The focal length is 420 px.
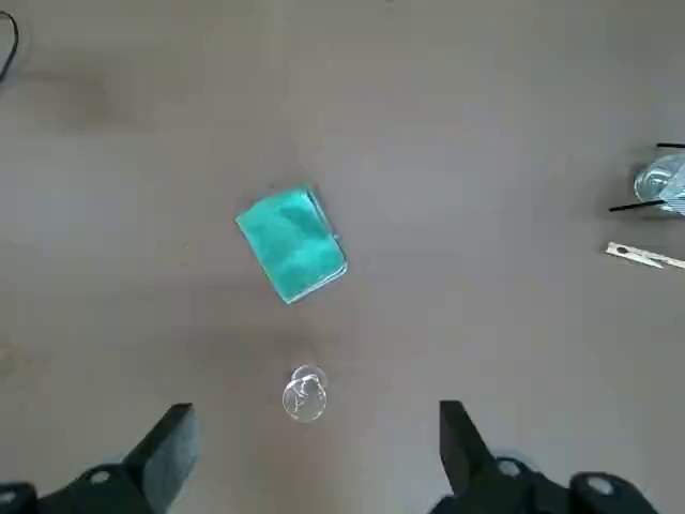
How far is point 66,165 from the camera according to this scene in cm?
60.5

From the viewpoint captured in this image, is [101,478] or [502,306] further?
[502,306]

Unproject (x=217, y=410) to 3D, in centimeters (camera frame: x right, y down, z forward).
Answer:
(-19.4, 23.3, 63.4)

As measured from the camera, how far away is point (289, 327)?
0.624 m

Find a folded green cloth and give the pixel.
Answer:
(292, 244)

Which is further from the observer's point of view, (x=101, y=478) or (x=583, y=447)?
(x=583, y=447)

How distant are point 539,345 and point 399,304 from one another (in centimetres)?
22.4

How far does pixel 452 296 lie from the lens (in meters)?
0.622

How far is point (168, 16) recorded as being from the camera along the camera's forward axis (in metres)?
0.589

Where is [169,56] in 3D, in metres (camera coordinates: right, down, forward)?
(-0.251, -0.292, 0.593)

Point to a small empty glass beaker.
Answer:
[305, 393]

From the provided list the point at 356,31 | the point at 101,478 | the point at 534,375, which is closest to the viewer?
the point at 101,478

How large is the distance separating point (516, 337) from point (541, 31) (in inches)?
17.68

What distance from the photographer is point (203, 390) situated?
63.2 centimetres

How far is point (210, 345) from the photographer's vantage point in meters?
0.626

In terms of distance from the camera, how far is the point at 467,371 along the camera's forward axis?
630mm

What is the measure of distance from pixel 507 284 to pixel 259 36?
0.513m

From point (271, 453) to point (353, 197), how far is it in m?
0.413

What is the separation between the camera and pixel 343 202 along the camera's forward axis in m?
0.610
